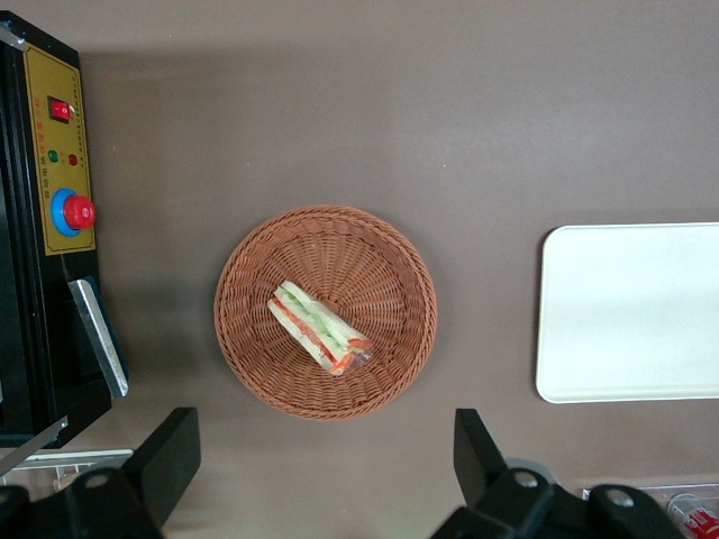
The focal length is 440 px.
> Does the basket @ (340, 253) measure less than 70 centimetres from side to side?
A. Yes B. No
A
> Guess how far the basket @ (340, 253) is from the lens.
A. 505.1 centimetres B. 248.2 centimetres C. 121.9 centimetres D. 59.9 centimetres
D
